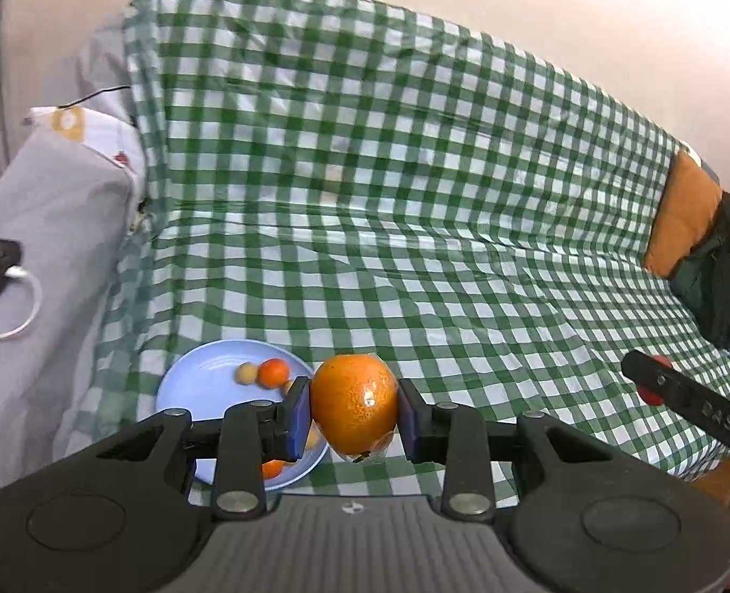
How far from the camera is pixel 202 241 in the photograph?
61.4cm

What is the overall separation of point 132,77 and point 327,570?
2.359 ft

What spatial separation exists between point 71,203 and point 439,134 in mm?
668

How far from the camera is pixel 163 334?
1.473 ft

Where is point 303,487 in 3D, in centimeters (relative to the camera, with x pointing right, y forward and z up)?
(-6.4, 38.0, -20.1)

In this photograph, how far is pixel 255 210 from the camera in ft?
2.365

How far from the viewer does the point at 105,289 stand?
0.463 m

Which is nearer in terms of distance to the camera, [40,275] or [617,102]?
[40,275]

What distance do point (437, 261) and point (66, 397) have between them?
0.658 m

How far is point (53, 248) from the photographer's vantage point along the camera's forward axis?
339 mm

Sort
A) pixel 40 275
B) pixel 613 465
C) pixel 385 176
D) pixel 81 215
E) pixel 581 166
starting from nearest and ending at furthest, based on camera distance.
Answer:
1. pixel 613 465
2. pixel 40 275
3. pixel 81 215
4. pixel 385 176
5. pixel 581 166

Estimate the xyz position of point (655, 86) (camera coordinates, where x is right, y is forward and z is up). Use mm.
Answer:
(894, 831, 636)

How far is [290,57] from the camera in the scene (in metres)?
0.601

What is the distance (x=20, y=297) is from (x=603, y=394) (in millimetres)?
844

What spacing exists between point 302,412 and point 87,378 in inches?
15.74

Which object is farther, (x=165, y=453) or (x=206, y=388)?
(x=206, y=388)

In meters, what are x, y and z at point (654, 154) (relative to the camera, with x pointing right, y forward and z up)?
(0.879, 0.901, 0.425)

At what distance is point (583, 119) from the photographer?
0.797 m

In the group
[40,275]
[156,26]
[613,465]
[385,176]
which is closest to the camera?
[613,465]

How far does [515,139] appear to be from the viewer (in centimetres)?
78.7

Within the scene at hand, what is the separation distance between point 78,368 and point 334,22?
0.677 metres

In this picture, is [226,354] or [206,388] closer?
[206,388]

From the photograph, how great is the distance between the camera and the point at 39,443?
258 mm
